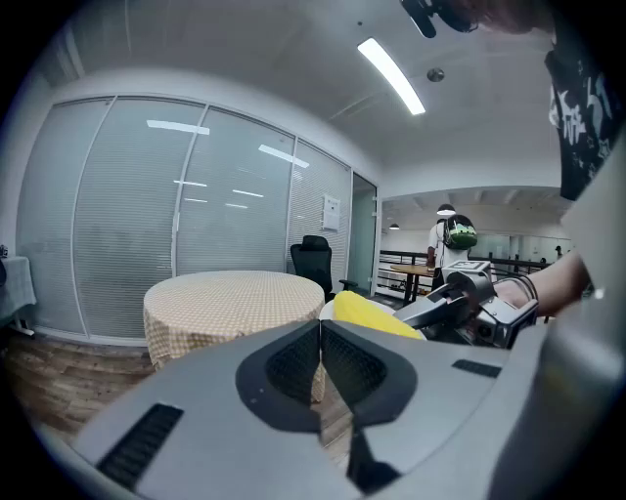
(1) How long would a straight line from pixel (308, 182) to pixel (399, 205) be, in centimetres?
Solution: 273.5
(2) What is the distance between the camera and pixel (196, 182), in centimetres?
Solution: 101.6
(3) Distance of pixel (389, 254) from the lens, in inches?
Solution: 113.4
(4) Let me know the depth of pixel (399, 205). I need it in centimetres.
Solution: 332.3
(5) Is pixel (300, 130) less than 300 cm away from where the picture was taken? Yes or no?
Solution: yes
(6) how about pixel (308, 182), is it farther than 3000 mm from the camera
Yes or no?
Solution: no
